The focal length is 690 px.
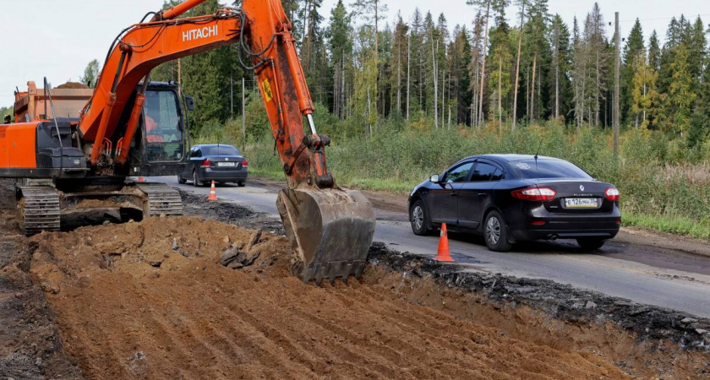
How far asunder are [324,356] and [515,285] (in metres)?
3.22

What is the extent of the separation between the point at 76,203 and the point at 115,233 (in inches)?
75.5

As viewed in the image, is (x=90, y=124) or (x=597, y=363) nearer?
(x=597, y=363)

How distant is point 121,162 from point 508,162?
7.10 m

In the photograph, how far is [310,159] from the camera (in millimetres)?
8164

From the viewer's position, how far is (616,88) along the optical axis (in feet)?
86.9

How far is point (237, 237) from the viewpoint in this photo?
36.3 ft

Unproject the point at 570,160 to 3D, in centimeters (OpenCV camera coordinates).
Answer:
(640, -89, 2059)

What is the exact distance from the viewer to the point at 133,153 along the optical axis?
43.4ft

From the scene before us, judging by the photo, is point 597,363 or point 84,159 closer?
point 597,363

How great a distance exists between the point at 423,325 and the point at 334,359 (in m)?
1.41

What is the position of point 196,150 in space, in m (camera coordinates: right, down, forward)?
(-6.49, -1.61, 28.34)

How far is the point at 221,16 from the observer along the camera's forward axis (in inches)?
367

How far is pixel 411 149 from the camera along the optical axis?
1141 inches

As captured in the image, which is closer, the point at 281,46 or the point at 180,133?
the point at 281,46

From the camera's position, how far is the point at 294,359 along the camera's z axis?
215 inches

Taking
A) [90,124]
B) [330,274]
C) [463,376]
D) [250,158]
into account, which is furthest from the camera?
[250,158]

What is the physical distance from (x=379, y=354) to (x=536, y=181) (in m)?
6.09

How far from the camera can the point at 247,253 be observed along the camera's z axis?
9523mm

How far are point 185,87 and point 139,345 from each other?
65.8 metres

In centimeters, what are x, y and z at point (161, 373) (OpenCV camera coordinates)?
(-145, 138, 519)

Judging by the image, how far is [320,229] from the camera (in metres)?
7.73

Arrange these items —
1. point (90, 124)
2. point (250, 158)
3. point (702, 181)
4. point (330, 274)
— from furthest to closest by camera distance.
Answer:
1. point (250, 158)
2. point (702, 181)
3. point (90, 124)
4. point (330, 274)
